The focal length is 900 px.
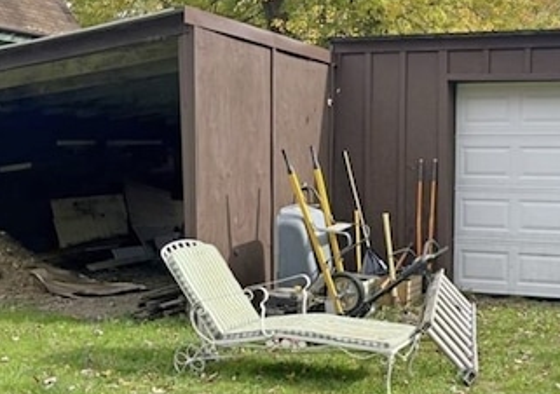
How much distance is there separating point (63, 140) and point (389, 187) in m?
5.52

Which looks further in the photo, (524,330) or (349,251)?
(349,251)

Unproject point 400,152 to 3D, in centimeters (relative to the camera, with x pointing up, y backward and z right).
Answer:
(44, -892, 119)

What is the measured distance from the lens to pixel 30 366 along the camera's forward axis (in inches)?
229

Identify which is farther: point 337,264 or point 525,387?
point 337,264

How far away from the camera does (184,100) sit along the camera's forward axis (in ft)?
23.2

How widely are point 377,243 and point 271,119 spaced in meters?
1.86

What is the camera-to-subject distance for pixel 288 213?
769 centimetres

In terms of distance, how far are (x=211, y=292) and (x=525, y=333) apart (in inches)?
99.3

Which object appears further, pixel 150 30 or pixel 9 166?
pixel 9 166

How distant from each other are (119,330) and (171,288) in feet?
5.30

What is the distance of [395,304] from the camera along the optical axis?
319 inches

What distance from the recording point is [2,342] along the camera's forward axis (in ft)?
21.7

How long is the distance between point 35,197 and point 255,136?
518 cm

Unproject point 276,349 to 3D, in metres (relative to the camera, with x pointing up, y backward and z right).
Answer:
(-0.96, -5.67, -0.02)

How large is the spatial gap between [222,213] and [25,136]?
546 cm

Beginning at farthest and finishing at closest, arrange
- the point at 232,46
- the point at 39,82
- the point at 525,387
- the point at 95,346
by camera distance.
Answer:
the point at 39,82 > the point at 232,46 > the point at 95,346 > the point at 525,387

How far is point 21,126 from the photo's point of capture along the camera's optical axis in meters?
12.0

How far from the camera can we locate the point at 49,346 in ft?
21.2

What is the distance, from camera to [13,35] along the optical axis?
1401cm

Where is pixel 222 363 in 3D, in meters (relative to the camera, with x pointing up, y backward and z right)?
(-1.05, -5.72, -0.36)

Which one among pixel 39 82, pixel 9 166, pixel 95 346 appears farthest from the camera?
pixel 9 166

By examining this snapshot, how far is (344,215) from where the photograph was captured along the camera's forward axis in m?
9.17
